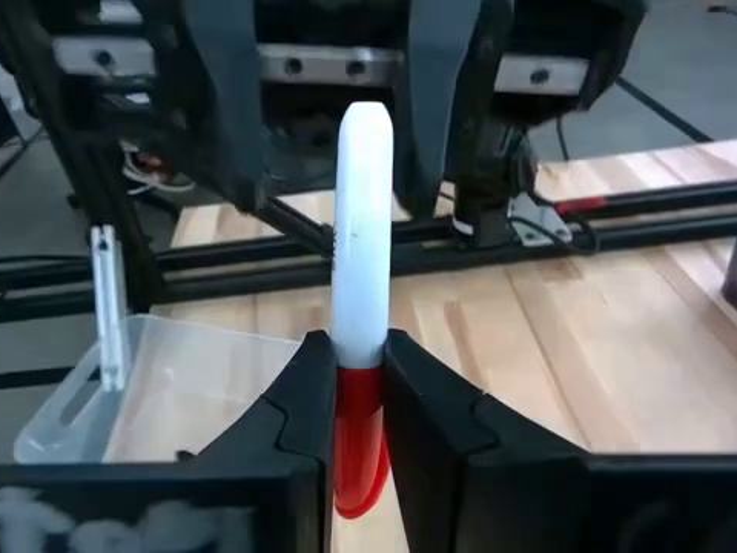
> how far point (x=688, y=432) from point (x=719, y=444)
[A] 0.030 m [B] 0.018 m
B
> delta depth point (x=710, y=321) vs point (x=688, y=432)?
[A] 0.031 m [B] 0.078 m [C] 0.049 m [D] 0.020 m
B
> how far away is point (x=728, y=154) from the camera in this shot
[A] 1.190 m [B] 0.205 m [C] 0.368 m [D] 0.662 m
D
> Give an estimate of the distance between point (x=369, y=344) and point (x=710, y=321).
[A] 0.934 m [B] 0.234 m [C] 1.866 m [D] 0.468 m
D
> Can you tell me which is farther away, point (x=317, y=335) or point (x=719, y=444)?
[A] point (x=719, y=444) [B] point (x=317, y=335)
A
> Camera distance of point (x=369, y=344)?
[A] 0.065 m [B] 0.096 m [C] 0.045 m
B
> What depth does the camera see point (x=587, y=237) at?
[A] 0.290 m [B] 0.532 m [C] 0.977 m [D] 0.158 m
B
